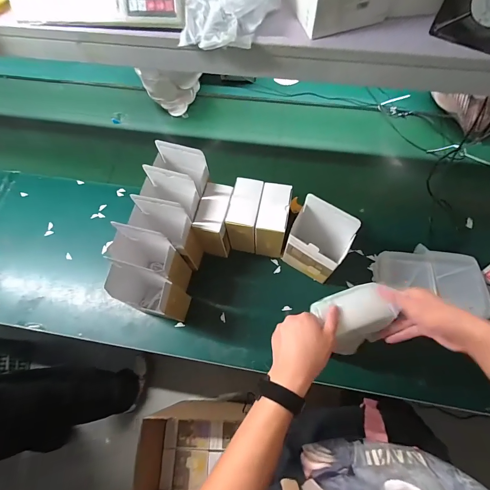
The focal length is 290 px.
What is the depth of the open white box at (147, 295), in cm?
66.1
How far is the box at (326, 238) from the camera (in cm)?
66.3
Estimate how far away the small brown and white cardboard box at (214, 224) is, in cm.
73.3
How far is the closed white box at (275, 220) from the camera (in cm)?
72.5
